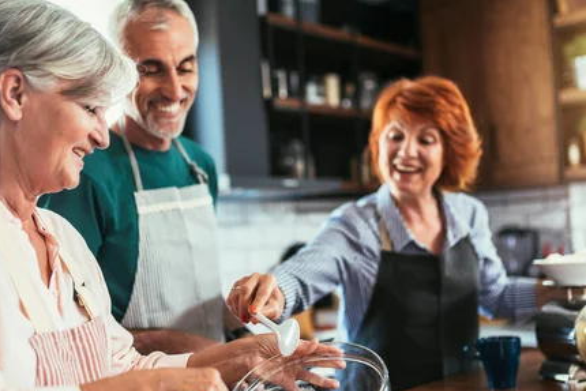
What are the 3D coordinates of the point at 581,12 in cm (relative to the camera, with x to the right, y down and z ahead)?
(155, -98, 412)

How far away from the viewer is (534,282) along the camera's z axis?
7.97 feet

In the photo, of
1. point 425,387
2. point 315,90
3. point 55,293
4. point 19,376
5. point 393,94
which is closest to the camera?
point 19,376

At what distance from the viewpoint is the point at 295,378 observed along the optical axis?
1.41 meters

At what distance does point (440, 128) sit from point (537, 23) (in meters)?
2.19

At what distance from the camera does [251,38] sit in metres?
3.54

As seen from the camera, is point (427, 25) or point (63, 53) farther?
point (427, 25)

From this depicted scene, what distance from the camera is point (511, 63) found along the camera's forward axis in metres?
4.38

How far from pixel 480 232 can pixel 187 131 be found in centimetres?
156

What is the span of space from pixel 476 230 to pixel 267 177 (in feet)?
4.17

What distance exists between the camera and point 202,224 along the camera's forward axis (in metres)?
2.15

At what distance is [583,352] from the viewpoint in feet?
6.20

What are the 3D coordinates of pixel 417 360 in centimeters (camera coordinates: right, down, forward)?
(38, 50, 226)

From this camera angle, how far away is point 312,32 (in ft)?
13.6

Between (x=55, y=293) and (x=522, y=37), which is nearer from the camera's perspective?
(x=55, y=293)

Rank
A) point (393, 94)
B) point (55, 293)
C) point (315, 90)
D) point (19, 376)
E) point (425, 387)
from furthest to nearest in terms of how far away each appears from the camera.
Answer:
point (315, 90) > point (393, 94) > point (425, 387) > point (55, 293) > point (19, 376)

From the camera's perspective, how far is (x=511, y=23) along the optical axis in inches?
172

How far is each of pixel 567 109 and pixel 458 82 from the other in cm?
67

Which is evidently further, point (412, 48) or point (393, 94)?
point (412, 48)

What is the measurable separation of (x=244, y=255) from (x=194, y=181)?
186 cm

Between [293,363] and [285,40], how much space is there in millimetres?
3013

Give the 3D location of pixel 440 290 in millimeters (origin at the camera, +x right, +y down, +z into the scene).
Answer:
(458, 296, 2315)

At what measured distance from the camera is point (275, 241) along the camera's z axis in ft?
13.9
